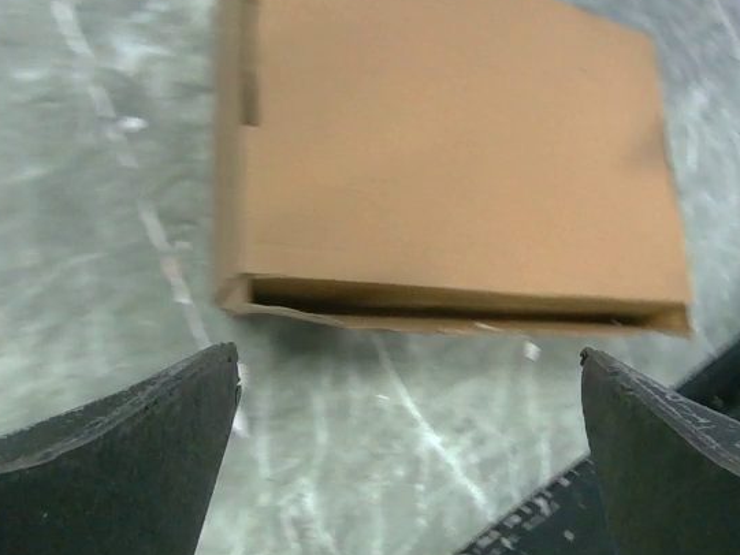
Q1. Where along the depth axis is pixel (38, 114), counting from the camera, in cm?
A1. around 27.0 centimetres

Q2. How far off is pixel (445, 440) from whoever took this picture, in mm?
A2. around 310 millimetres

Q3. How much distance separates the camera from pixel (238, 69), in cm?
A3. around 24.8 centimetres

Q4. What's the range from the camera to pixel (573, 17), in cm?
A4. around 34.2 centimetres

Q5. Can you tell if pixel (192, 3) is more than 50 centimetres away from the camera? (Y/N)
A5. N

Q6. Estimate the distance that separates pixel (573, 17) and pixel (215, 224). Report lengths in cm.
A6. around 24.0 centimetres

